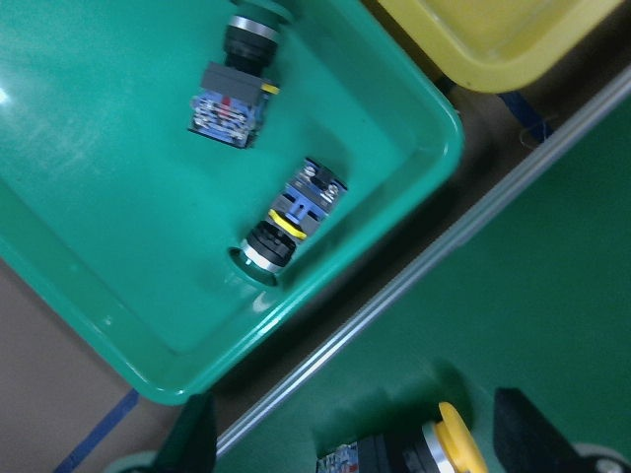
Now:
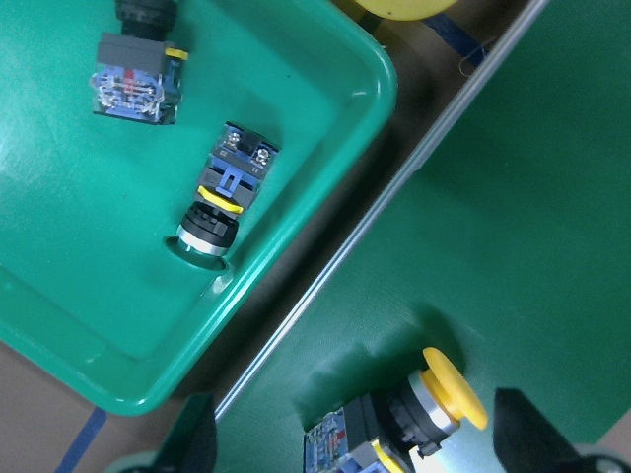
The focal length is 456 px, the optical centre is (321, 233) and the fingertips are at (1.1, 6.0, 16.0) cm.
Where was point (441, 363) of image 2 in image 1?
[453, 419]
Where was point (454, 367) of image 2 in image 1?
[464, 423]
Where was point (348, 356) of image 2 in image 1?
[369, 397]
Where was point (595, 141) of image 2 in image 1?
out of view
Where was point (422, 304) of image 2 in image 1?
[443, 360]
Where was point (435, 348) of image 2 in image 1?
[450, 403]
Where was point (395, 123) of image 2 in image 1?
[456, 178]
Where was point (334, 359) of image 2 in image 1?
[356, 397]
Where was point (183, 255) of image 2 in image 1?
[243, 267]
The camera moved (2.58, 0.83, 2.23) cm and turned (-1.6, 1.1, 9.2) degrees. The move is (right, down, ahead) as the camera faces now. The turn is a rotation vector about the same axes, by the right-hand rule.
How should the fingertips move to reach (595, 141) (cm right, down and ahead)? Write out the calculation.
Same point in image 1: out of view, so can't triangulate
Estimated depth ≈ 18.9 cm
Right of the camera = (x − centre x) × depth / focal length = (595 − 321) × 18.9 / 456 = 11.4 cm
Down from the camera = (y − centre y) × depth / focal length = (141 − 233) × 18.9 / 456 = -3.8 cm
Offset = (right, down, depth) − fingertips = (11.4, -3.8, 18.9) − (1.1, 6.0, 16.0) = (10.3, -9.8, 2.9) cm
Would closing now pinch that exact spot? no
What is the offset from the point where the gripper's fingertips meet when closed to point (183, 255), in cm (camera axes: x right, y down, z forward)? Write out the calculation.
Same point in image 1: (243, 267)
Lens distortion: small
Corrected for the turn = (243, 267) rotated by (1.6, -1.1, -9.2) degrees = (240, 267)
Parallax in x = 240 − 183 = 57 px
Pixels from centre = 240 − 321 = -81 px
Depth = (focal length × move right − pixels from centre × move ahead) / parallax = (456 × 2.58 − (-81) × 2.23) / 57 = (1176.48 − (-180.63)) / 57 = 1357.11 / 57 = 23.8 cm
Right of the camera = (x − centre x) × depth / focal length = (183 − 321) × 23.8 / 456 = -7.2 cm
Down from the camera = (y − centre y) × depth / focal length = (255 − 233) × 23.8 / 456 = 1.1 cm
Offset = (right, down, depth) − fingertips = (-7.2, 1.1, 23.8) − (1.1, 6.0, 16.0) = (-8.3, -4.9, 7.8) cm
Would closing now pinch that exact spot? no
